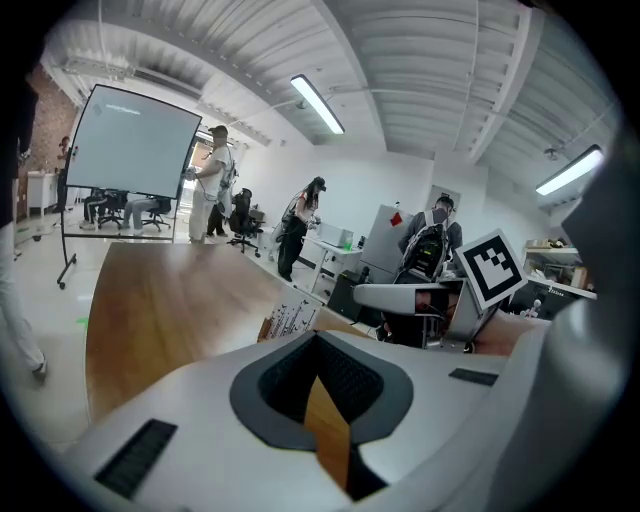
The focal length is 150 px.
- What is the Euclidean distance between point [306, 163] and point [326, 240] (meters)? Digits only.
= 2.503
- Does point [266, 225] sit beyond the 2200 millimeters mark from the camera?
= Yep
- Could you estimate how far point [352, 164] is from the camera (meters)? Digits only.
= 2.853
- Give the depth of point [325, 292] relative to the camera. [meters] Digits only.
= 2.378
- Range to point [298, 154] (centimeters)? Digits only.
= 354.9
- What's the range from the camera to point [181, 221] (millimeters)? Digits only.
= 3046
